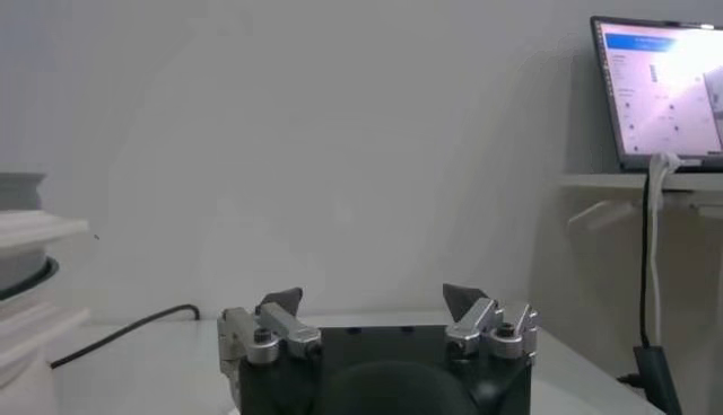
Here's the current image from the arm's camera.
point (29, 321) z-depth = 234 mm
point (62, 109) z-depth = 536 mm
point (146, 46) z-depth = 548 mm
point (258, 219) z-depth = 611 mm
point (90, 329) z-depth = 540 mm
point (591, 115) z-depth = 714 mm
